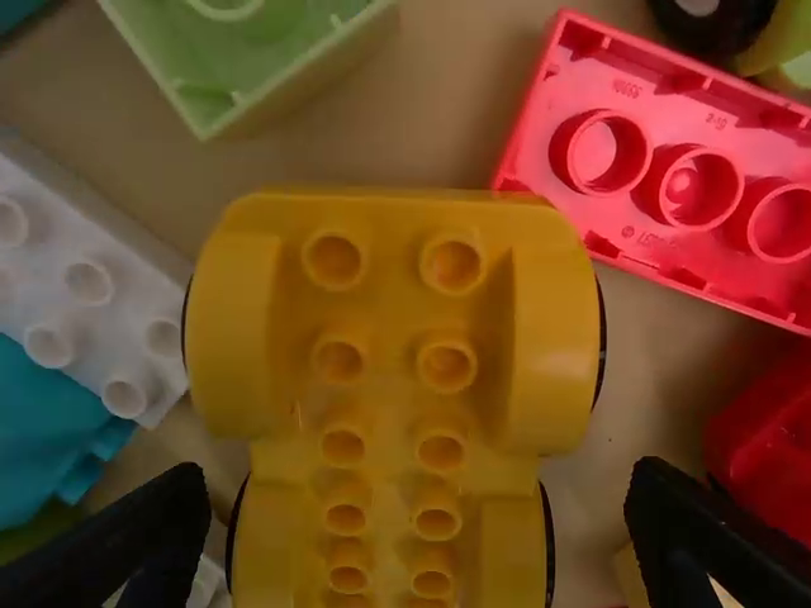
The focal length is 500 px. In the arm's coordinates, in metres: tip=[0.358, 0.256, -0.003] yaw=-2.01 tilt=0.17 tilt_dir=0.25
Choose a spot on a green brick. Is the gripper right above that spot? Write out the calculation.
Green brick: pixel (242, 57)
Going straight down, the gripper lands at: (418, 488)
Gap right in the picture ≈ -0.026 m
Gap up in the picture ≈ 0.075 m
Picture right, in the arm's axes = (cos(yaw), sin(yaw)) = (cos(-2.01), sin(-2.01)) = (-0.425, -0.905)
Picture up, in the arm's axes = (-sin(yaw), cos(yaw)) = (0.905, -0.425)
Move = gap right × picture right + gap up × picture up = -0.026 × (-0.425, -0.905) + 0.075 × (0.905, -0.425) = (0.079, -0.008) m
Target = tip + move = (0.358, 0.256) + (0.079, -0.008) = (0.437, 0.248) m
Length of the move = √(0.079² + (-0.008)²) = 0.079 m
Lined up (within 0.02 m)? 0.079 ≥ 0.02, so no
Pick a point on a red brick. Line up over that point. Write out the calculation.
Red brick: pixel (684, 171)
Going straight down, the gripper lands at: (418, 488)
Gap right in the picture ≈ 0.045 m
Gap up in the picture ≈ 0.058 m
Picture right, in the arm's axes = (cos(yaw), sin(yaw)) = (cos(-2.01), sin(-2.01)) = (-0.425, -0.905)
Picture up, in the arm's axes = (-sin(yaw), cos(yaw)) = (0.905, -0.425)
Move = gap right × picture right + gap up × picture up = 0.045 × (-0.425, -0.905) + 0.058 × (0.905, -0.425) = (0.033, -0.065) m
Target = tip + move = (0.358, 0.256) + (0.033, -0.065) = (0.391, 0.191) m
Length of the move = √(0.033² + (-0.065)²) = 0.073 m
Lined up before moving (within 0.02 m)? 0.073 ≥ 0.02, so no
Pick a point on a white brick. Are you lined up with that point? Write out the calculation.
White brick: pixel (89, 272)
Going straight down, the gripper lands at: (418, 488)
Gap right in the picture ≈ -0.060 m
Gap up in the picture ≈ 0.040 m
Picture right, in the arm's axes = (cos(yaw), sin(yaw)) = (cos(-2.01), sin(-2.01)) = (-0.425, -0.905)
Picture up, in the arm's axes = (-sin(yaw), cos(yaw)) = (0.905, -0.425)
Move = gap right × picture right + gap up × picture up = -0.060 × (-0.425, -0.905) + 0.040 × (0.905, -0.425) = (0.062, 0.037) m
Target = tip + move = (0.358, 0.256) + (0.062, 0.037) = (0.420, 0.293) m
Length of the move = √(0.062² + 0.037²) = 0.072 m
Lined up (within 0.02 m)? 0.072 ≥ 0.02, so no
